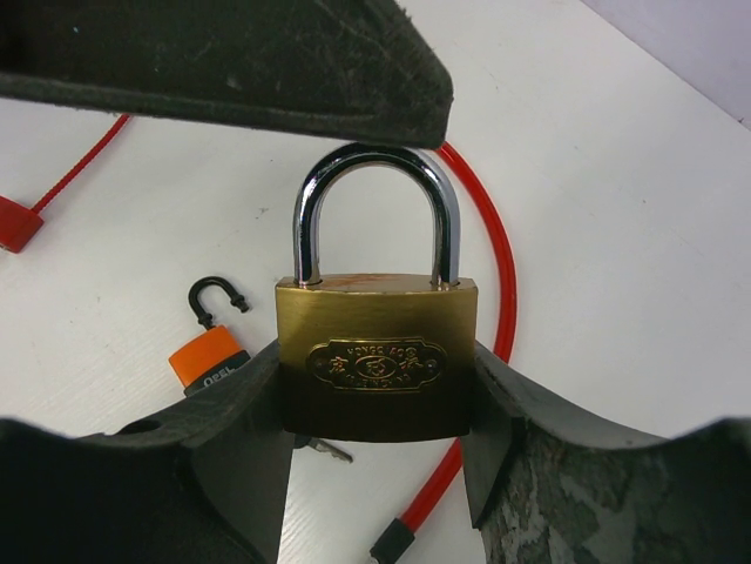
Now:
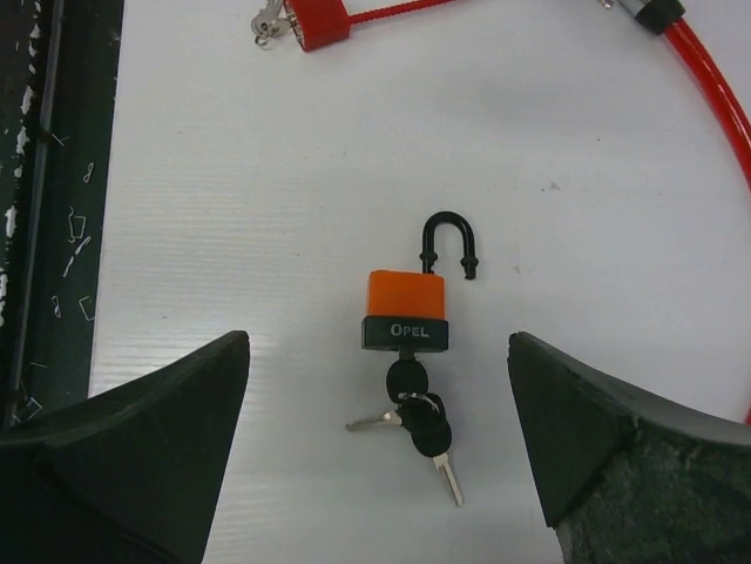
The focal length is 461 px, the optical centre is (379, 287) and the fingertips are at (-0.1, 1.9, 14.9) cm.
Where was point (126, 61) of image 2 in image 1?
out of view
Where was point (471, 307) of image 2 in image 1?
[261, 327]
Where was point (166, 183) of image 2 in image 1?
out of view
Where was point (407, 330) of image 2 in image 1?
[216, 377]
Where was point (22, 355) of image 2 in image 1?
out of view
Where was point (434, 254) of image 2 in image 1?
[207, 314]
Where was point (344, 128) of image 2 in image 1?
[86, 281]
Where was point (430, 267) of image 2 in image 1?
[210, 324]
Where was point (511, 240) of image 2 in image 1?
[259, 265]
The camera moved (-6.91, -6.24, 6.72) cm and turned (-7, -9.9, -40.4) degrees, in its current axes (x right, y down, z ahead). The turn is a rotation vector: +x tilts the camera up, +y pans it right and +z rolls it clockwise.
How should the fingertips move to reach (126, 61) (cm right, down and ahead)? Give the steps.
Match in image 1: out of view, so can't triangulate
Depth by eye ≈ 26.5 cm
Right of the camera ≈ -14.8 cm
Down from the camera ≈ -13.2 cm
From the fingertips = (right, down, depth) - fingertips = (-14.8, -13.2, 26.5) - (-0.1, 1.9, 14.9) = (-14.7, -15.1, 11.6) cm
Would closing now pinch that exact spot? no
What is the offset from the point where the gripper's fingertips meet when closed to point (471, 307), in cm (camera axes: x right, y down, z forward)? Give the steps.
Match in image 1: (261, 327)
Lens distortion: small
Without the rotation = (261, 327) rotated by (7, 9.9, 40.4) degrees = (358, 217)
Shift in x = 358 - 471 = -113 px
Pixels from centre = 358 - 379 = -21 px
Depth = (focal length × move right - pixels from centre × move ahead) / shift = (461 × (-6.91) - (-21) × 6.72) / (-113) = (-3185.51 - (-141.12)) / (-113) = -3044.39 / (-113) = 26.9 cm
Right of the camera = (x - centre x) × depth / focal length = (471 - 379) × 26.9 / 461 = 5.4 cm
Down from the camera = (y - centre y) × depth / focal length = (307 - 287) × 26.9 / 461 = 1.2 cm
From the fingertips = (right, down, depth) - fingertips = (5.4, 1.2, 26.9) - (-0.1, 1.9, 14.9) = (5.5, -0.7, 12.0) cm
Would closing now pinch that exact spot? no
